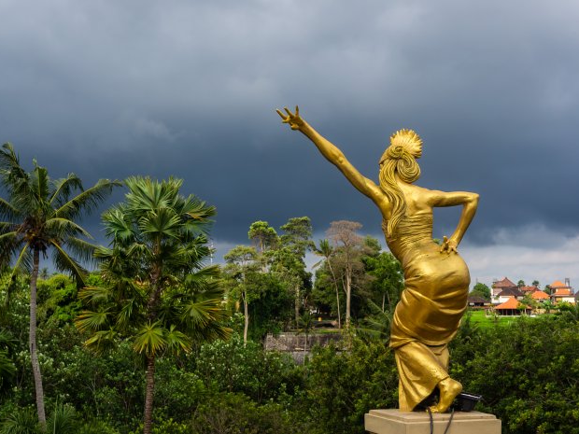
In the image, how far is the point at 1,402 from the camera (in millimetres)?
18731

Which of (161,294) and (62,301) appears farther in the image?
(62,301)

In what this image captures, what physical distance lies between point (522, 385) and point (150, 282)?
814 cm

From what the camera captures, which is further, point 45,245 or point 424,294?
point 45,245

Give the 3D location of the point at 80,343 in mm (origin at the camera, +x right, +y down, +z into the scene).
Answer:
(-6861, 4146, 21572)

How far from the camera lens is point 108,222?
14623 mm

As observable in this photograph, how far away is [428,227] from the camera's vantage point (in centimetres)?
811

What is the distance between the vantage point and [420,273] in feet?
25.2

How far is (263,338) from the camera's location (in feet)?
138

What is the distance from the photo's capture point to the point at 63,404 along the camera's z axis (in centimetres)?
1874

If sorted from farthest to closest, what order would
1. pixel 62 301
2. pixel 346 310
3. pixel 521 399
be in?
pixel 346 310 → pixel 62 301 → pixel 521 399

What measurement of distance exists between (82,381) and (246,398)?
219 inches

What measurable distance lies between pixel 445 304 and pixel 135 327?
8.71m

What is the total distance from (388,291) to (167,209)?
34.0 metres

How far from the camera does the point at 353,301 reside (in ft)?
160

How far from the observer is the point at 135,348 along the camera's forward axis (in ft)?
44.3

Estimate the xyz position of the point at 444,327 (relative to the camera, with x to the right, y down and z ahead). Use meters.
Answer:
(1.84, 1.30, 7.74)

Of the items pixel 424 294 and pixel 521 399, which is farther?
pixel 521 399

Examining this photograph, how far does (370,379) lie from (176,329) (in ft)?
16.1

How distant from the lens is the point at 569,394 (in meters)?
12.6

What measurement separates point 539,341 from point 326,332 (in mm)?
34112

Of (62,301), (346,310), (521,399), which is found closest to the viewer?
(521,399)

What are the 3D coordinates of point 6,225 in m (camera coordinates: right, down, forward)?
(-7.27, 0.22, 16.82)
